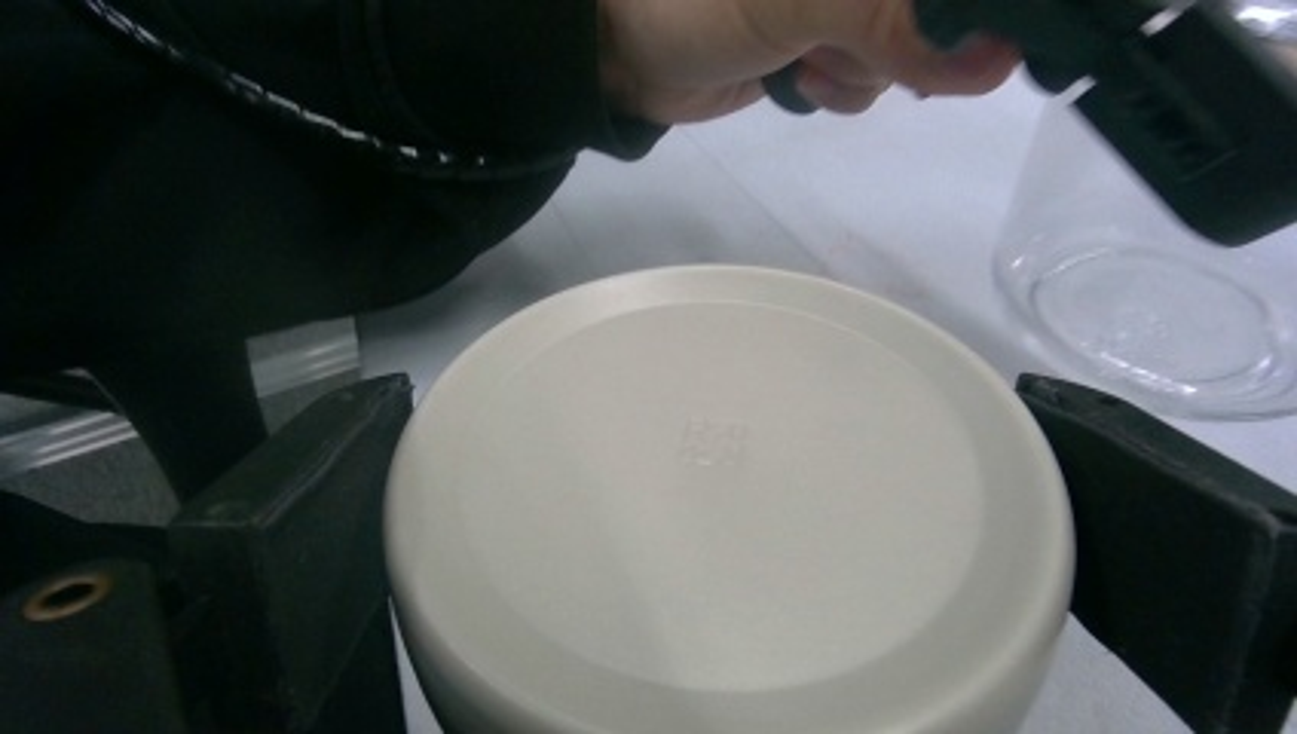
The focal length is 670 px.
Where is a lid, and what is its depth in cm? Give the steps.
Location: (732, 521)
Opposite edges: (390, 500), (1066, 500)
Size in the image = 1066 − 390 = 676 px
Physical size ≈ 7.4 cm
Distance = focal length × physical size ÷ size in the image = 670 × 7.4 ÷ 676 = 7.3 cm
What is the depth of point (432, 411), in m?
0.084
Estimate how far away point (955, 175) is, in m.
0.339
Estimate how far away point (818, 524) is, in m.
0.071
